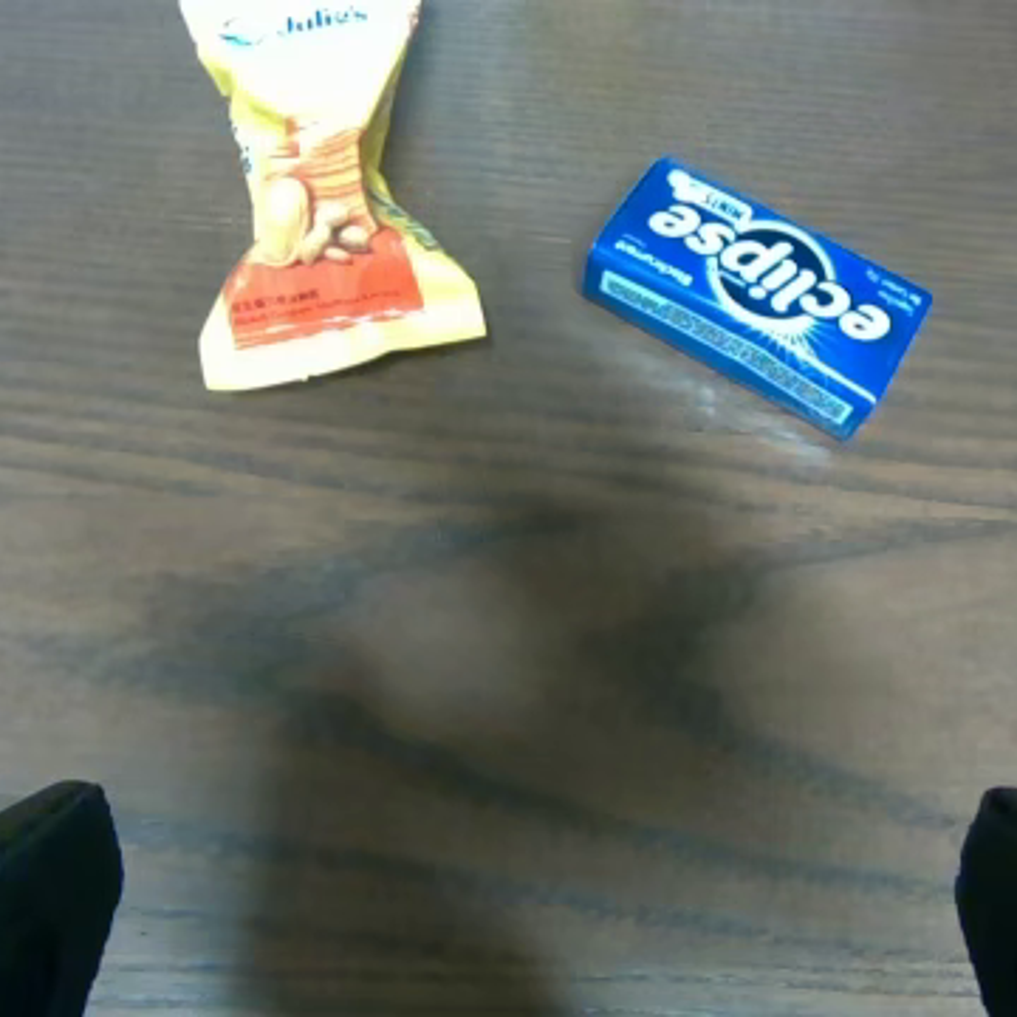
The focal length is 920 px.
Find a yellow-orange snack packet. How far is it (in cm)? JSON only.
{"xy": [346, 286], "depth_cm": 21.0}
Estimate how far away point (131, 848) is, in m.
0.184
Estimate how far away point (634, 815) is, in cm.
19.0
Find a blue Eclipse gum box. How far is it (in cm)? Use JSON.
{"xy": [724, 278], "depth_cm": 21.6}
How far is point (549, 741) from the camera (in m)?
0.196
